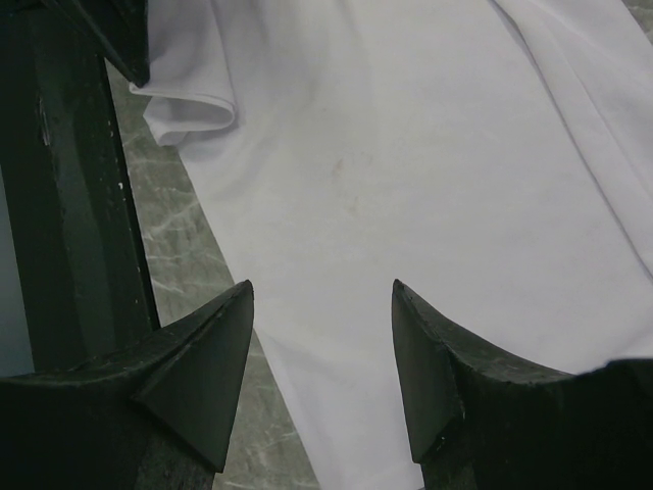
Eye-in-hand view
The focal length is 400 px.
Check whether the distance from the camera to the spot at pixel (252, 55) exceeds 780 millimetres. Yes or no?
no

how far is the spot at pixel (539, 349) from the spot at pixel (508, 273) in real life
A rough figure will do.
approx. 6 centimetres

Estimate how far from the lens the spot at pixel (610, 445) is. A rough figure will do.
approx. 4 centimetres

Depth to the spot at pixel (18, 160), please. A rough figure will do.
approx. 38 centimetres

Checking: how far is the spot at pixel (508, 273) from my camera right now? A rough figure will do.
approx. 29 centimetres

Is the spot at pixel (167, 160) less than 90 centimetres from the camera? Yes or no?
yes

